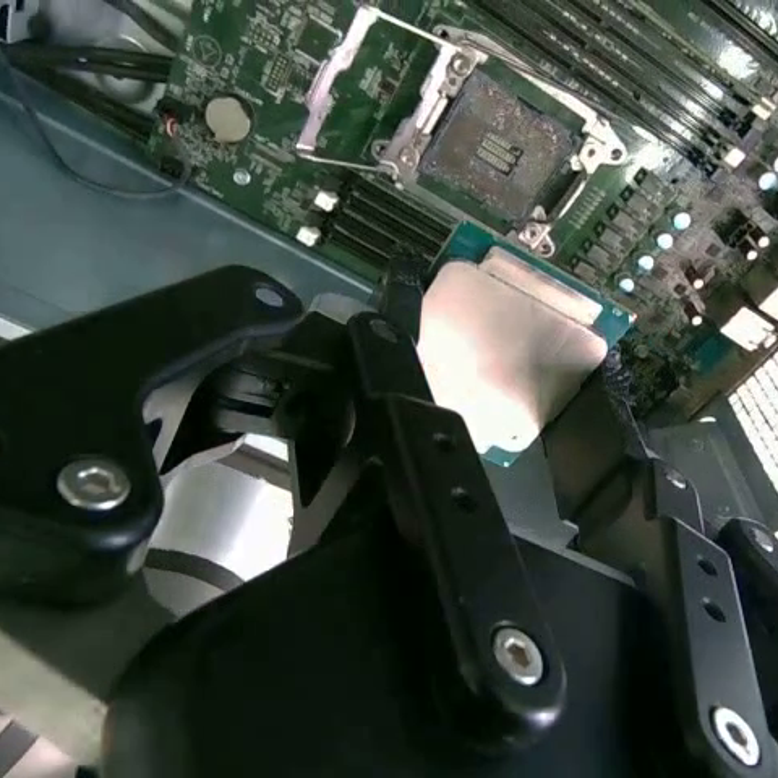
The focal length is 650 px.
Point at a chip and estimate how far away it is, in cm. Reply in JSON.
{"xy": [495, 149], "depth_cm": 29.8}
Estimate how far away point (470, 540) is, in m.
0.07
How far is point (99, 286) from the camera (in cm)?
24.9
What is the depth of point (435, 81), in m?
0.27
